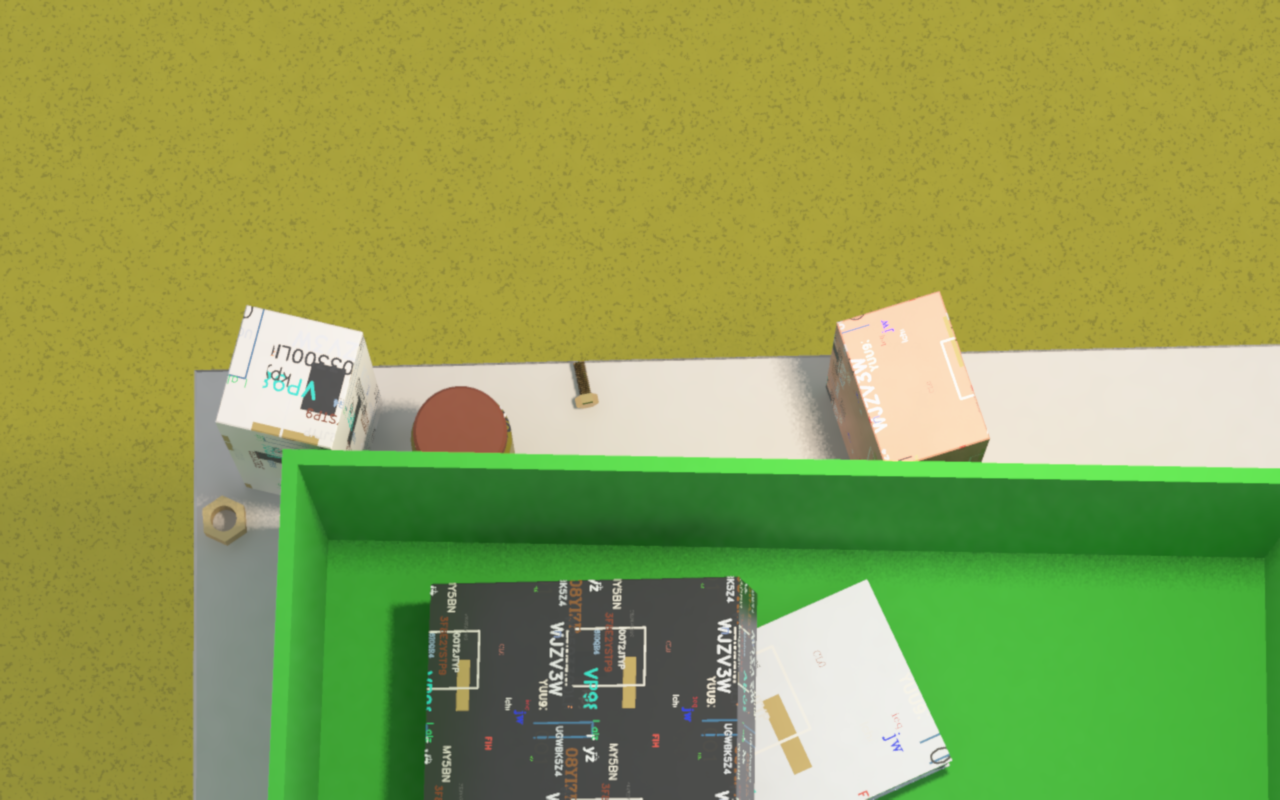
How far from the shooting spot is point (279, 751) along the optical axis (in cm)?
223.1

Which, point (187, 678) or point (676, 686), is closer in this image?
point (676, 686)

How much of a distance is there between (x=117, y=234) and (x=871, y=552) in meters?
1.23

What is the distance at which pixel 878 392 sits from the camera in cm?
233.7

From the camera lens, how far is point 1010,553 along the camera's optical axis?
2.48 metres

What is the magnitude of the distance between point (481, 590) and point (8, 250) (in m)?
1.22

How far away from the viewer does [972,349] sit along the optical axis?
3488 mm

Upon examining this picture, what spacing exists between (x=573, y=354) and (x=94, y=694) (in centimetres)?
50.9

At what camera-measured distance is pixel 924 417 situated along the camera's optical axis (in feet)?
7.65

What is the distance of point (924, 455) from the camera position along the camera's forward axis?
2328 mm

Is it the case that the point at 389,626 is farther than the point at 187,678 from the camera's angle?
No

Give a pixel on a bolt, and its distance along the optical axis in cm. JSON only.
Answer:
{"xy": [584, 387], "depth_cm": 249.6}

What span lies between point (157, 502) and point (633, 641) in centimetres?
115.6

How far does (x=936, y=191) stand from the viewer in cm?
352.2

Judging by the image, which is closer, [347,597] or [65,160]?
[347,597]

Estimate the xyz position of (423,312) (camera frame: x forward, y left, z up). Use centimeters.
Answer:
(349.8, 19.0, 7.7)

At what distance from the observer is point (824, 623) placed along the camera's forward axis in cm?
244.4

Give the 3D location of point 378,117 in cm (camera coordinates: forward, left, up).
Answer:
(354.0, 23.2, 25.1)

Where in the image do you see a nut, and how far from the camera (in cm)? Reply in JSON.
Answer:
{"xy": [215, 509], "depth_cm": 247.6}
